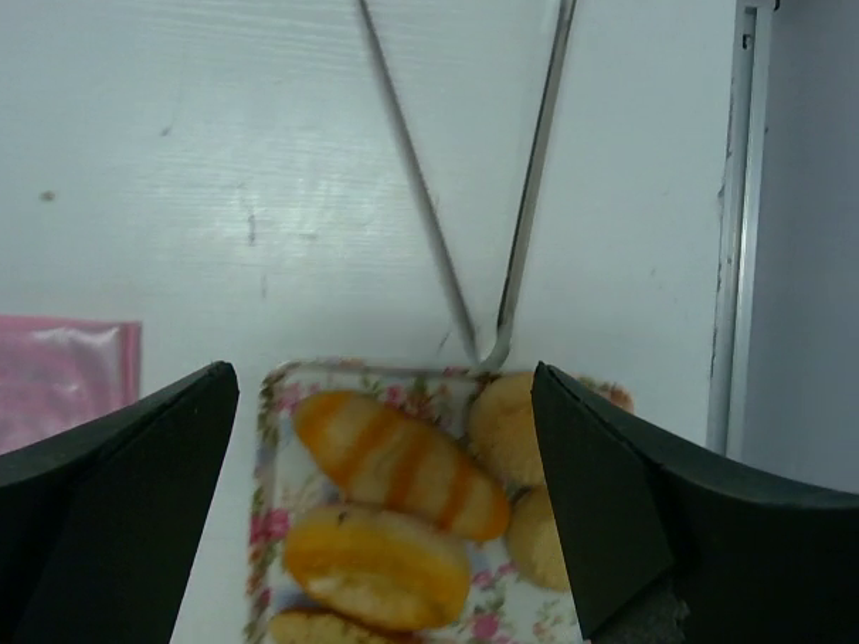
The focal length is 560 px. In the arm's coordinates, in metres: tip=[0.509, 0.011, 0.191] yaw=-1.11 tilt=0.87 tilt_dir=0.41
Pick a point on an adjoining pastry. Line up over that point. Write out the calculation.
Adjoining pastry: at (535, 545)
Where the gripper would land: (380, 336)
Gap right in the picture ~ 0.083 m
Gap up in the picture ~ -0.111 m
Picture right, in the arm's axes = (cos(yaw), sin(yaw)) = (cos(-1.11), sin(-1.11)) = (0.445, -0.896)
Picture up, in the arm's axes = (-sin(yaw), cos(yaw)) = (0.896, 0.445)
Move = gap right * picture right + gap up * picture up = 0.083 * (0.445, -0.896) + (-0.111) * (0.896, 0.445) = (-0.063, -0.124) m
Target = tip + move = (0.509, 0.011) + (-0.063, -0.124) = (0.446, -0.113) m
Distance to move = sqrt((-0.063)**2 + (-0.124)**2) = 0.139 m
Lined up already (within 0.02 m)? 0.139 >= 0.02, so no
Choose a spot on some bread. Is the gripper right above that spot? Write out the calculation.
Bread: at (380, 566)
Where the gripper would land: (380, 336)
Gap right in the picture ~ 0.000 m
Gap up in the picture ~ -0.104 m
Picture right, in the arm's axes = (cos(yaw), sin(yaw)) = (cos(-1.11), sin(-1.11)) = (0.445, -0.896)
Picture up, in the arm's axes = (-sin(yaw), cos(yaw)) = (0.896, 0.445)
Move = gap right * picture right + gap up * picture up = 0.000 * (0.445, -0.896) + (-0.104) * (0.896, 0.445) = (-0.093, -0.046) m
Target = tip + move = (0.509, 0.011) + (-0.093, -0.046) = (0.416, -0.035) m
Distance to move = sqrt((-0.093)**2 + (-0.046)**2) = 0.104 m
Lined up (within 0.02 m)? 0.104 >= 0.02, so no
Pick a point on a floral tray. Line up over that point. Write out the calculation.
Floral tray: at (506, 612)
Where the gripper would land: (380, 336)
Gap right in the picture ~ 0.077 m
Gap up in the picture ~ -0.169 m
Picture right, in the arm's axes = (cos(yaw), sin(yaw)) = (cos(-1.11), sin(-1.11)) = (0.445, -0.896)
Picture up, in the arm's axes = (-sin(yaw), cos(yaw)) = (0.896, 0.445)
Move = gap right * picture right + gap up * picture up = 0.077 * (0.445, -0.896) + (-0.169) * (0.896, 0.445) = (-0.117, -0.144) m
Target = tip + move = (0.509, 0.011) + (-0.117, -0.144) = (0.392, -0.133) m
Distance to move = sqrt((-0.117)**2 + (-0.144)**2) = 0.186 m
Lined up already (within 0.02 m)? 0.186 >= 0.02, so no
